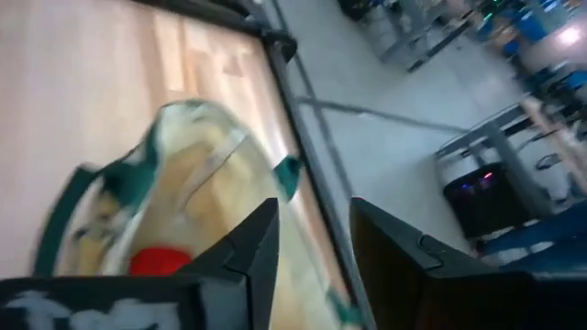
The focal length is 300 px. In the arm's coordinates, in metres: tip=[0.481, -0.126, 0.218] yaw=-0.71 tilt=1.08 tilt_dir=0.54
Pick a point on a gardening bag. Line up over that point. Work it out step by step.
Gardening bag: pixel (197, 196)
Spot straight below the gripper: (173, 311)
Error right in the picture ≈ -0.012 m (measured parallel to the ground, though from here the point appears right of the landing spot)
Error up in the picture ≈ 0.085 m
Picture right, in the arm's axes = (cos(yaw), sin(yaw)) = (cos(-0.71), sin(-0.71)) = (0.758, -0.652)
Picture up, in the arm's axes = (-sin(yaw), cos(yaw)) = (0.652, 0.758)
Move = error right × picture right + error up × picture up = -0.012 × (0.758, -0.652) + 0.085 × (0.652, 0.758) = (0.046, 0.072) m
Goal = tip + move = (0.481, -0.126) + (0.046, 0.072) = (0.527, -0.054) m
Distance to move = √(0.046² + 0.072²) = 0.085 m
Lined up before the move (within 0.02 m)? 0.085 ≥ 0.02, so no
